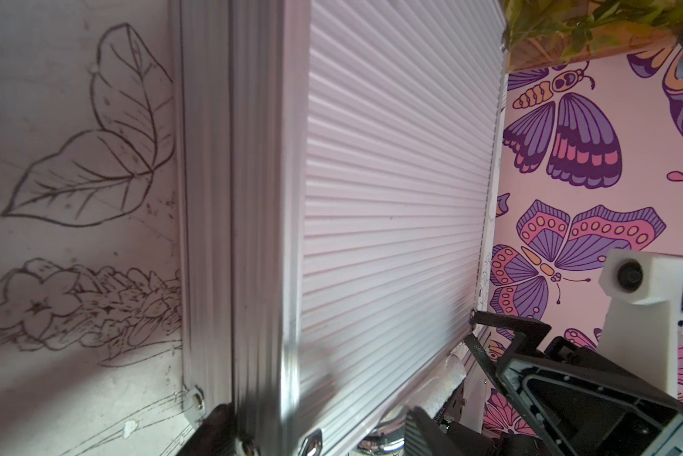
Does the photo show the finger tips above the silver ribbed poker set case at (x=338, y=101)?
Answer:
nope
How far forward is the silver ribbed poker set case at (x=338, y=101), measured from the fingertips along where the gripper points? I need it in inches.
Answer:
1.0 inches
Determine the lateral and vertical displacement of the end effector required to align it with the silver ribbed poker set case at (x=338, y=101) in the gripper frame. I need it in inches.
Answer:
right 0.2 inches, up 3.4 inches
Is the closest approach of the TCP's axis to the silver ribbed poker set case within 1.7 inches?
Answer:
nope
